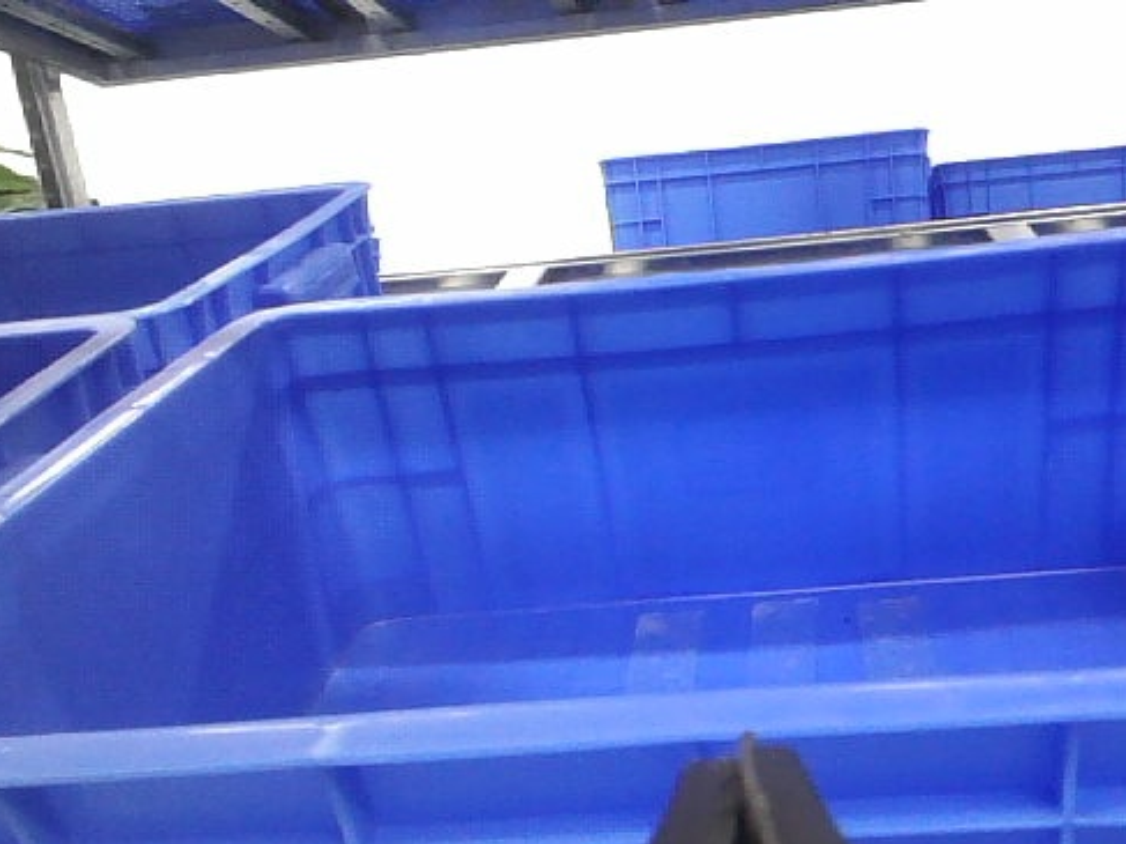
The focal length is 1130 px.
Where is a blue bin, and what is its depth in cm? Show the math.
Pixel: (856, 179)
Edges: (608, 205), (928, 174)
Size in pixels = sqrt((928 - 608)^2 + (205 - 174)^2) = 321 px
Real size ≈ 40.3 cm
Distance from the camera = focal length * real size / size in pixels = 1130 * 40.3 / 321 = 141.9 cm
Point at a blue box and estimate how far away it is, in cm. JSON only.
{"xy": [1108, 174], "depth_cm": 167.7}
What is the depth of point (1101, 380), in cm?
49.2
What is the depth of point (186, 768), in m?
0.213
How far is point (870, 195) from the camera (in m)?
1.426
